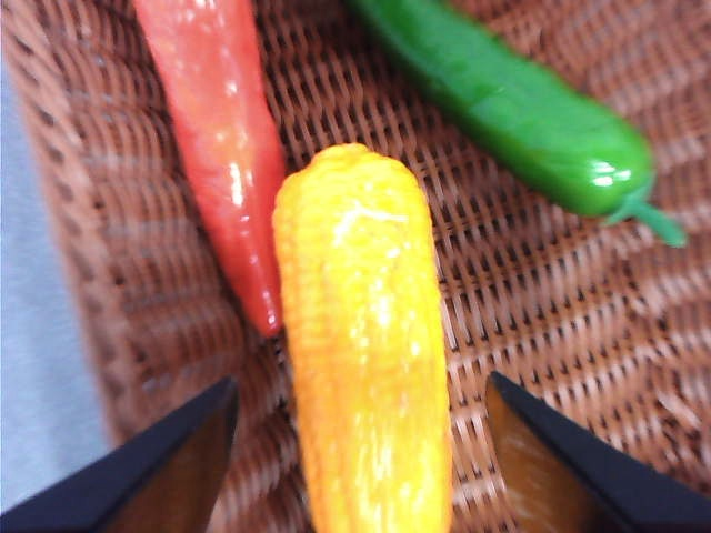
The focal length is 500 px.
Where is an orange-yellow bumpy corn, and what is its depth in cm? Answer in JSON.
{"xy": [351, 215], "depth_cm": 13.5}
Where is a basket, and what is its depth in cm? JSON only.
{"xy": [591, 313], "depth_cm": 18.0}
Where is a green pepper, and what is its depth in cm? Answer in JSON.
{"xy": [561, 141], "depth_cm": 15.3}
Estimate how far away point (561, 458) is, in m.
0.083
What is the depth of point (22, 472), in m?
0.194
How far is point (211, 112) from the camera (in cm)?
15.1
